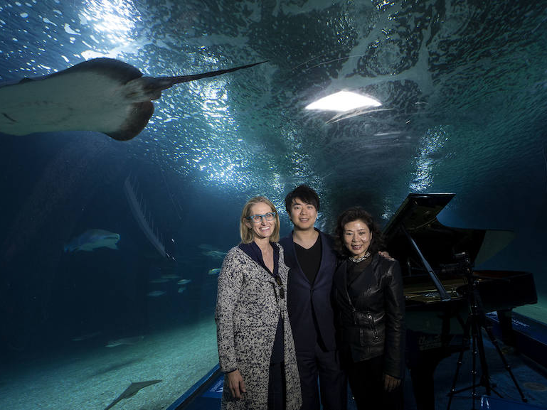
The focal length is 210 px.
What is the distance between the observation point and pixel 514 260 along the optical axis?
32.9m

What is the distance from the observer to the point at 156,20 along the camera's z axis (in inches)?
144

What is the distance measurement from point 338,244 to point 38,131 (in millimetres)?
5060

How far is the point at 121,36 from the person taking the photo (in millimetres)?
3961

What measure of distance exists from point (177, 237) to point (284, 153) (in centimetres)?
1492

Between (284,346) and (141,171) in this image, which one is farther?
(141,171)

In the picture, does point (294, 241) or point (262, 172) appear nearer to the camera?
point (294, 241)

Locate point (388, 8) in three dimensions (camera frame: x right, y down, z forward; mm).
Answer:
(1868, -3276, 3707)

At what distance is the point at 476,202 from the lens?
753 inches

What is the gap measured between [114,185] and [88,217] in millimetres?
3002

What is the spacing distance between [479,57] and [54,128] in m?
8.46

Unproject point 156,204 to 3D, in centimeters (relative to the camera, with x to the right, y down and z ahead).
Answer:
(-878, -5, 1516)

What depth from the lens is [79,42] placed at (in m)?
4.10

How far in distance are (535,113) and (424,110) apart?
409 cm

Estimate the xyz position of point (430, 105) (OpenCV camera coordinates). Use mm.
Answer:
(4271, -2746, 6236)

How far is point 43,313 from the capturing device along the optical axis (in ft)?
31.6

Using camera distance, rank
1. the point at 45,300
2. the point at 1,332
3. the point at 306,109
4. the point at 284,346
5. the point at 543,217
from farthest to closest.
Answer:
the point at 543,217
the point at 45,300
the point at 1,332
the point at 306,109
the point at 284,346

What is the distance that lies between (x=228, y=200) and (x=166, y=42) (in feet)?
43.3

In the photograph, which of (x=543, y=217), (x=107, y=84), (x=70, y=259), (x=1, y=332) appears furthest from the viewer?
(x=543, y=217)

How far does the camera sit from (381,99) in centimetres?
584

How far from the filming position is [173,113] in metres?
6.49

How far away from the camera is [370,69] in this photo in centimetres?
492
